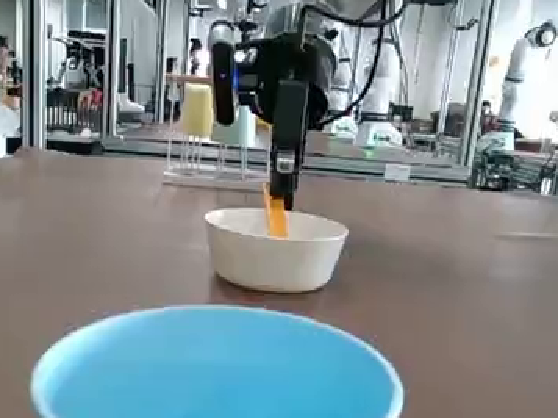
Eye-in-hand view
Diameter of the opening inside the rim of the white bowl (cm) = 10 centimetres
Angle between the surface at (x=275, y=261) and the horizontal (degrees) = 81°
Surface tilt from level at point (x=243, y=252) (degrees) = 79°
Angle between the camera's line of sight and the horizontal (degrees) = 9°
